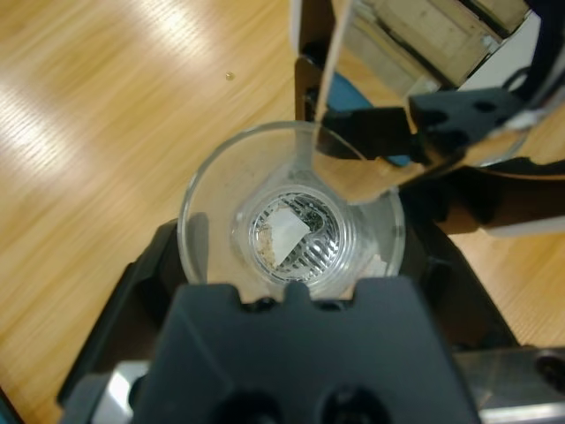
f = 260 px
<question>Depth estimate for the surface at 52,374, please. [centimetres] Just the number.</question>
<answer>18.3</answer>
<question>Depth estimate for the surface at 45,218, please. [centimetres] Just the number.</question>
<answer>19.6</answer>
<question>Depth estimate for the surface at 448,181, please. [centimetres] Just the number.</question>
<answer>8.1</answer>
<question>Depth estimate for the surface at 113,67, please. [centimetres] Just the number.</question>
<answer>21.3</answer>
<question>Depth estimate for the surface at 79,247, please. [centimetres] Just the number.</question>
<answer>19.4</answer>
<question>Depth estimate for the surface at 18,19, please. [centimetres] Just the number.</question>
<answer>21.6</answer>
